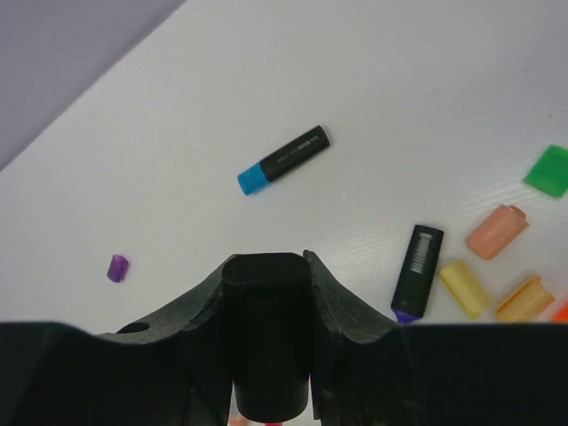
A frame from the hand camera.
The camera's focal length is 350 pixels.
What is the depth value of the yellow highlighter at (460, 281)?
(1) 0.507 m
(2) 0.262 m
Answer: 2
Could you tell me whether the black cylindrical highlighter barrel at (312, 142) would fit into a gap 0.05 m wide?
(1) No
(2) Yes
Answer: 2
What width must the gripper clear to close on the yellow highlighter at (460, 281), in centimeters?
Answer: 2.3 cm.
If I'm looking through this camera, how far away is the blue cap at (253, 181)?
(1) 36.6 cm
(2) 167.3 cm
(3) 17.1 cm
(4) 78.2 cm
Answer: 1
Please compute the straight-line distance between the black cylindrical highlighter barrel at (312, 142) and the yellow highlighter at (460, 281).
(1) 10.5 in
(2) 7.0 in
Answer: 2
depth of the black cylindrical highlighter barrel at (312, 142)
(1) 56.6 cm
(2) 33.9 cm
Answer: 2
